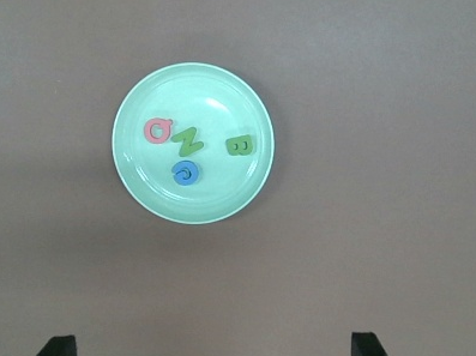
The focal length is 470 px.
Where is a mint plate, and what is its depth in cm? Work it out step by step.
Position in the image: (206, 95)
Endpoints: (112, 143), (273, 143)
Size in pixels = 273 - 112 = 161 px
True size ~ 19.8 cm
Distance from the camera = focal length * true size / size in pixels = 470 * 19.8 / 161 = 57.8 cm
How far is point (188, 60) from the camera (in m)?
0.575
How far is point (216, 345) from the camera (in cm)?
63.7
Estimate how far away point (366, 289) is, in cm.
61.9
